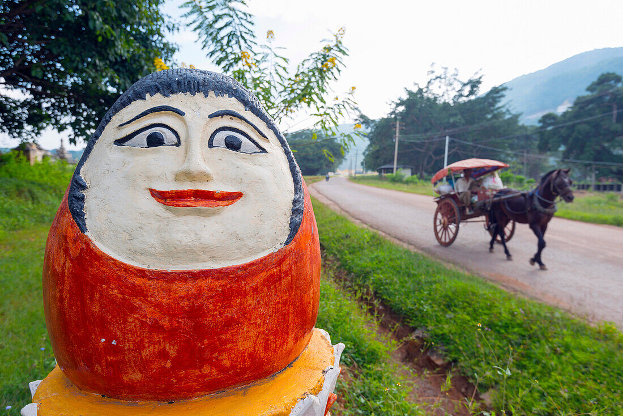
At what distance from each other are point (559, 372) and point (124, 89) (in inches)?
236

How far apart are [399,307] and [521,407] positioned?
1507mm

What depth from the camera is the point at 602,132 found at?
1958cm

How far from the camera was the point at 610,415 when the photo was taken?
205 cm

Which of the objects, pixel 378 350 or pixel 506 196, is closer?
pixel 378 350

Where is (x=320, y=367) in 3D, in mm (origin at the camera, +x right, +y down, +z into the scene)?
(43, 731, 1495)

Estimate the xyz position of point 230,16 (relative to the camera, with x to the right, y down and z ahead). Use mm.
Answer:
(-748, -1760, 3002)

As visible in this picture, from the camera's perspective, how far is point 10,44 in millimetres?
4660

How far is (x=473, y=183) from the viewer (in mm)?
6066

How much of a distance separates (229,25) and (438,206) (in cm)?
517

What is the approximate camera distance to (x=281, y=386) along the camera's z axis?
1.33m

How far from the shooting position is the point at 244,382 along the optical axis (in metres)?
1.29

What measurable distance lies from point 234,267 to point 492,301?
3142mm

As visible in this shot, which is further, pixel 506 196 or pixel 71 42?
pixel 506 196

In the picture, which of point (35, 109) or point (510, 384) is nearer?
point (510, 384)

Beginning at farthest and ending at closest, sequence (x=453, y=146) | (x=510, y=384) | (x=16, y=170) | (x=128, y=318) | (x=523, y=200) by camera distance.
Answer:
1. (x=453, y=146)
2. (x=16, y=170)
3. (x=523, y=200)
4. (x=510, y=384)
5. (x=128, y=318)

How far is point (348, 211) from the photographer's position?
10.7m

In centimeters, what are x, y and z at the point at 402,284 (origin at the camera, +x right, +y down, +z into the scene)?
(113, 95, 407)

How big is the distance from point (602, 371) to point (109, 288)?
10.5 feet

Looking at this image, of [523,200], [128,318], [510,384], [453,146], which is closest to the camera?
[128,318]

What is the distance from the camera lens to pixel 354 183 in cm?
2634

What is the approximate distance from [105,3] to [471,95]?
31.0 metres

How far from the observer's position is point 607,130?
19.3 meters
